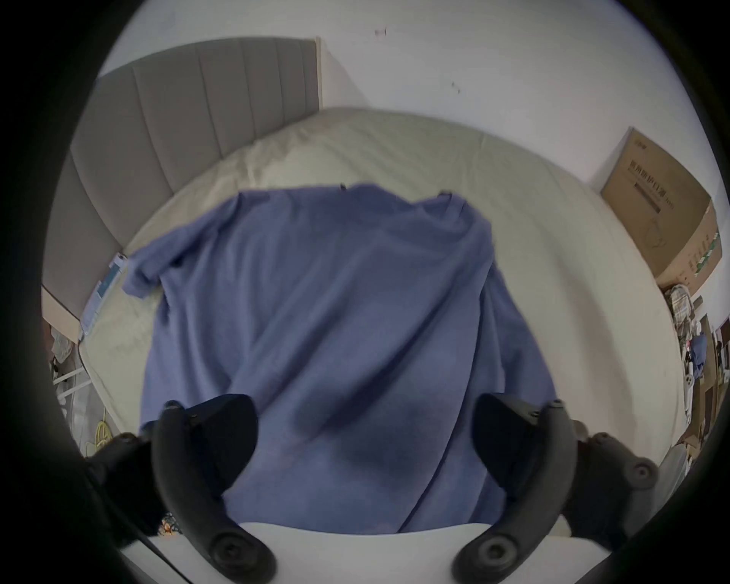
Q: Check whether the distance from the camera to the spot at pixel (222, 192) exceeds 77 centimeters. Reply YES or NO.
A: NO
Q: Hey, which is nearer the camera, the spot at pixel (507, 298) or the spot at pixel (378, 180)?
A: spot at pixel (507, 298)
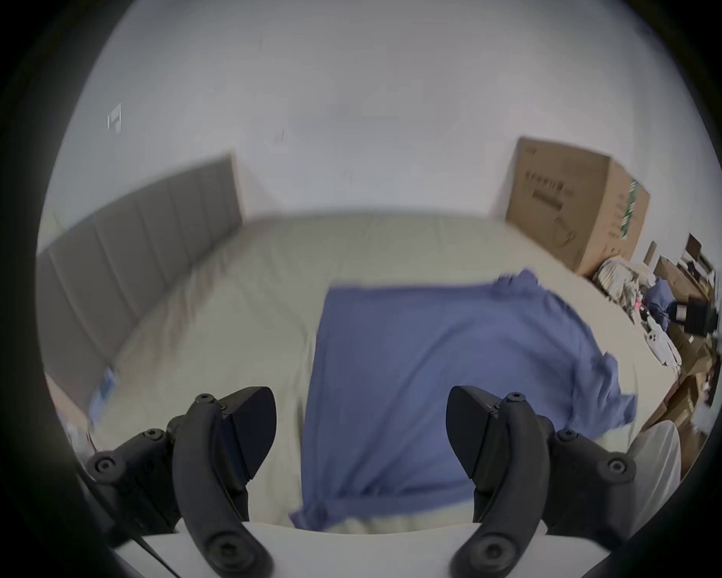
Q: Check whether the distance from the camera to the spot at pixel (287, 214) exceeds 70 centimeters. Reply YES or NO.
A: YES
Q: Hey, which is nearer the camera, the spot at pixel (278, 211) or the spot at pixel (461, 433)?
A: spot at pixel (461, 433)
